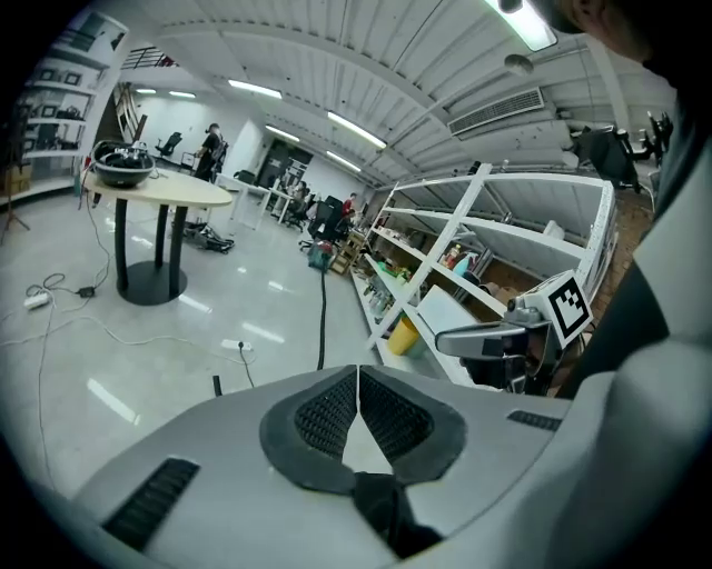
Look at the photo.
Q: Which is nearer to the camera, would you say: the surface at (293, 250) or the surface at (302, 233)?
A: the surface at (293, 250)
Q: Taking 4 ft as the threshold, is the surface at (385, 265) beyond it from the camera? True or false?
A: true
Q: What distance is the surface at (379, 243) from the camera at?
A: about 13.5 ft
